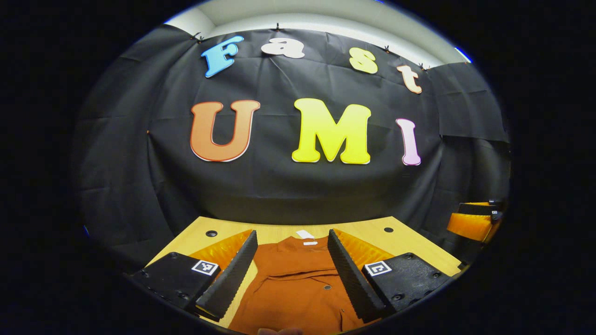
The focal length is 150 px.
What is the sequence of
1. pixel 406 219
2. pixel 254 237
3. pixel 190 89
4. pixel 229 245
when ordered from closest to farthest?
1. pixel 229 245
2. pixel 254 237
3. pixel 190 89
4. pixel 406 219

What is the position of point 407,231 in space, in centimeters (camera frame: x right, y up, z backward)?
(53.8, -33.9, -51.9)

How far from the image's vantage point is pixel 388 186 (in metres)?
0.632

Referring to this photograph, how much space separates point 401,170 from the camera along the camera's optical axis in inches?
24.17

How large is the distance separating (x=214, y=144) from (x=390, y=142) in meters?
0.780

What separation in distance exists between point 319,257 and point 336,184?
1.089 ft

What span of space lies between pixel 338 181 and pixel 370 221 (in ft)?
1.113

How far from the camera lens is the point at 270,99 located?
53.4 cm

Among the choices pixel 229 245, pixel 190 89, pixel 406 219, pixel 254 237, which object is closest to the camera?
pixel 229 245

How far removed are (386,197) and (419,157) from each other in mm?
327

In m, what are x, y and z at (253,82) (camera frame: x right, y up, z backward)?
(-0.188, 0.432, -0.517)

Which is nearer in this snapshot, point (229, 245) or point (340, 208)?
point (229, 245)

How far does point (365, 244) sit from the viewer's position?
97 mm

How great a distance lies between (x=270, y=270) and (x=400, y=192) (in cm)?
73.2

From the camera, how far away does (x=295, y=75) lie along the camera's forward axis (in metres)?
0.523

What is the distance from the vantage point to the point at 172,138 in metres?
0.490

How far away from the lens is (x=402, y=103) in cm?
57.9

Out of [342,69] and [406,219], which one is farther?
[406,219]

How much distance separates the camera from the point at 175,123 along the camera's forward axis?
48.5cm

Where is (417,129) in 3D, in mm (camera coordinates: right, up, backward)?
(675, 262, -601)

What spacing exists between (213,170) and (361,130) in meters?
0.646

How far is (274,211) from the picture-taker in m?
0.613

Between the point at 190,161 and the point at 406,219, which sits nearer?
the point at 190,161
